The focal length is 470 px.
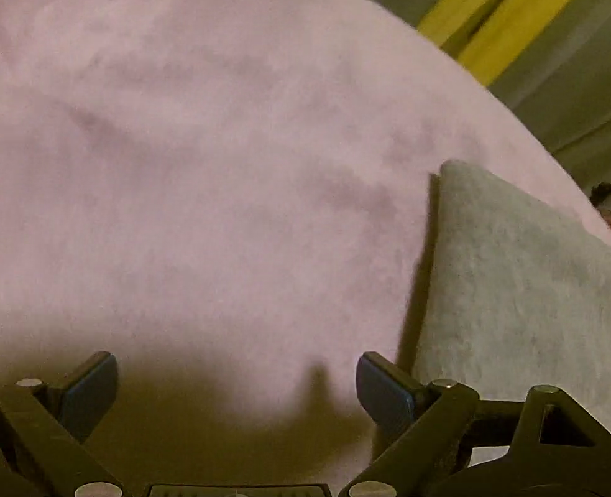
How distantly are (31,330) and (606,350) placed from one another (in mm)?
314

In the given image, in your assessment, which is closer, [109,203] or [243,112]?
[109,203]

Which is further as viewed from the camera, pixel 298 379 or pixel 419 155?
pixel 419 155

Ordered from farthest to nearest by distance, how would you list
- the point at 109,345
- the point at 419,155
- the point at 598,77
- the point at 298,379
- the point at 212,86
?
the point at 598,77
the point at 419,155
the point at 212,86
the point at 298,379
the point at 109,345

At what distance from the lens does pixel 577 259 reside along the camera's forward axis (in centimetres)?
26.6

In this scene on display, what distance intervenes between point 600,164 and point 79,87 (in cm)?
135.7

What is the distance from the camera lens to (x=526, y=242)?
0.252 meters

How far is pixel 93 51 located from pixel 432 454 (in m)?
0.243

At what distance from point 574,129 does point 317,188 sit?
115.0 centimetres

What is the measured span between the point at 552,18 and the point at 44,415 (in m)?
1.165

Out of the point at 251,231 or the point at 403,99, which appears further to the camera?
the point at 403,99

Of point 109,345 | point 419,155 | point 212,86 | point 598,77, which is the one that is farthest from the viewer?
point 598,77

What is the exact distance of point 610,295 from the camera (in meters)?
0.269

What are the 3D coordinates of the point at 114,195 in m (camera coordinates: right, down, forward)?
(-0.083, -0.023, 0.192)

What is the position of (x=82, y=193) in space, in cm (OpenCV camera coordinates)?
(-9.5, -2.4, 18.5)

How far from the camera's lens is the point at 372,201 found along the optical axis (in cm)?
26.6

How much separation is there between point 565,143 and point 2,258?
4.350 feet

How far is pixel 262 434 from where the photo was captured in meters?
0.179

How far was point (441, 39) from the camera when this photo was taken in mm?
1021

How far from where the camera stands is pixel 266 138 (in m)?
0.249

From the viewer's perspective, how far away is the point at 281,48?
293 mm

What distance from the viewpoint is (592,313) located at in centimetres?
25.5

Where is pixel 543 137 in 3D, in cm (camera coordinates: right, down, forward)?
(66.1, -29.6, 114.3)
